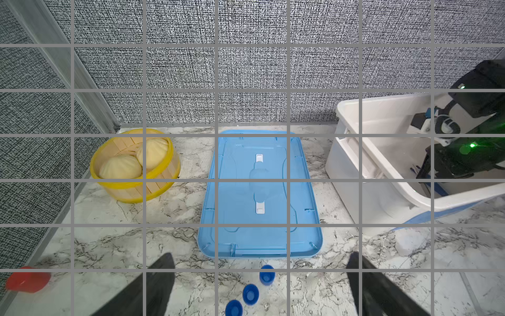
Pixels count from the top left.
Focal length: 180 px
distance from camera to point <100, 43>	43 cm
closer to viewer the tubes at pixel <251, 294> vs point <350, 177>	the tubes at pixel <251, 294>
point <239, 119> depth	61 cm
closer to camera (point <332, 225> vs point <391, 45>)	point <332, 225>
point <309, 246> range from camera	35 cm
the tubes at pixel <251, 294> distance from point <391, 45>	66 cm
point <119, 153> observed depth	43 cm
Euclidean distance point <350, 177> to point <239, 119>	40 cm
